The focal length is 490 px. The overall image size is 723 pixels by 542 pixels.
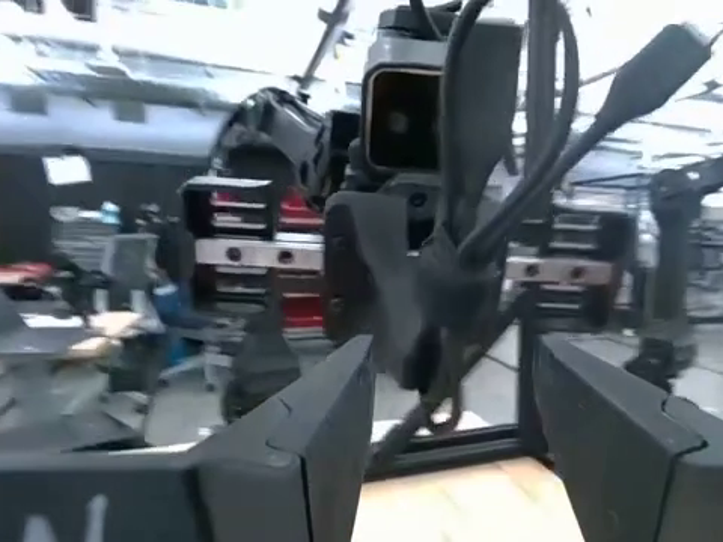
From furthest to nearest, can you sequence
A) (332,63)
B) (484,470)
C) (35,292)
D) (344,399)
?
(332,63) → (35,292) → (484,470) → (344,399)

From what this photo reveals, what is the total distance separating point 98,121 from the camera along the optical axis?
4.368 metres

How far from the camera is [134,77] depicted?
14.341 ft

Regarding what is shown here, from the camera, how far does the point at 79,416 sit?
4.223ft

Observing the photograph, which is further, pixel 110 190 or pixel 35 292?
pixel 110 190

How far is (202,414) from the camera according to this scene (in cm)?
309.9

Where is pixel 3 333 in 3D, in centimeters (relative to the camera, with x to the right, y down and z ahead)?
(-116.2, 20.5, 171.5)

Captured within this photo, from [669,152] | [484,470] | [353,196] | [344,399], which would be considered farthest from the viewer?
[669,152]

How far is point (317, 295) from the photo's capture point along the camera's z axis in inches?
8.22

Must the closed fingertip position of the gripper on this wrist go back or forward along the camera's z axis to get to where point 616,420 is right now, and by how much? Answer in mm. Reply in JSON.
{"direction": "back", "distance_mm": 41}

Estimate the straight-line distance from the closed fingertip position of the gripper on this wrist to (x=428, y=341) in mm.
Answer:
40

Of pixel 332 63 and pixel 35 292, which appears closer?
pixel 35 292

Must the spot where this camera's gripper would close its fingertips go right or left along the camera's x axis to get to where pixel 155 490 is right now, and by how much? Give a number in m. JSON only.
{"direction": "left", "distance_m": 0.036}

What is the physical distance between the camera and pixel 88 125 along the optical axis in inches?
171.42

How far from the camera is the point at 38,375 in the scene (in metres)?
1.802

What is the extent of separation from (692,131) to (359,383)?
555.5 centimetres

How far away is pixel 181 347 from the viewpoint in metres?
3.788

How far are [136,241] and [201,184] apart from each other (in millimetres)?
3495

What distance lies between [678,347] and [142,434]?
1141 mm

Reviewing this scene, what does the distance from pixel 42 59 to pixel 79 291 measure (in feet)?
9.528

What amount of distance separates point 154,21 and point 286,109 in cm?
442.1

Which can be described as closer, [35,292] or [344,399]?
[344,399]

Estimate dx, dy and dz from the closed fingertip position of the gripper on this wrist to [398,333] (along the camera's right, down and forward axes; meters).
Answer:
(-0.010, 0.000, 0.049)

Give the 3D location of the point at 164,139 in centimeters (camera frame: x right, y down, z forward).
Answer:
(-171.5, -116.3, 450.4)

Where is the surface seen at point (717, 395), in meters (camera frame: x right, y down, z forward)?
(2.661, 0.930, 3.344)

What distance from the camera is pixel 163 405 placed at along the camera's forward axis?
324.5cm

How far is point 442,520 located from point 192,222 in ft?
1.514
